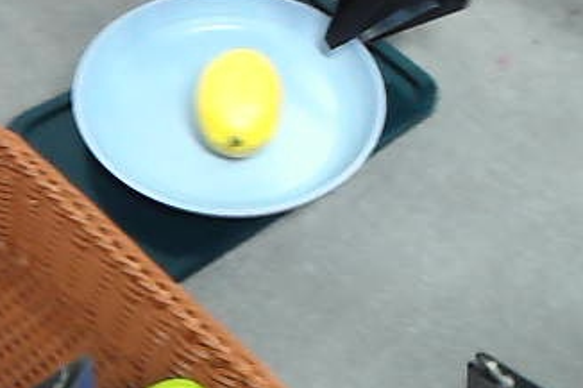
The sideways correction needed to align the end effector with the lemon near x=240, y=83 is 0.026 metres to the left.
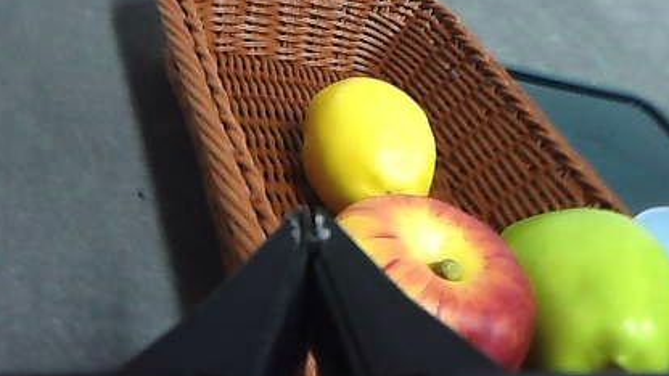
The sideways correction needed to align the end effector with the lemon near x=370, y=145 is 0.024 metres to the right.
